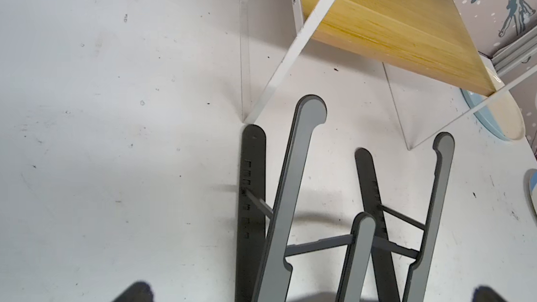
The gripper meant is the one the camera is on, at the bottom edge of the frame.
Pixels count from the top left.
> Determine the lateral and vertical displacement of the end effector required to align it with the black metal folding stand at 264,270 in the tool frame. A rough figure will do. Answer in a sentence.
Move 41 mm left and 137 mm down.
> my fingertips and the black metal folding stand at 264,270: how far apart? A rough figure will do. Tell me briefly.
186 mm in a straight line.
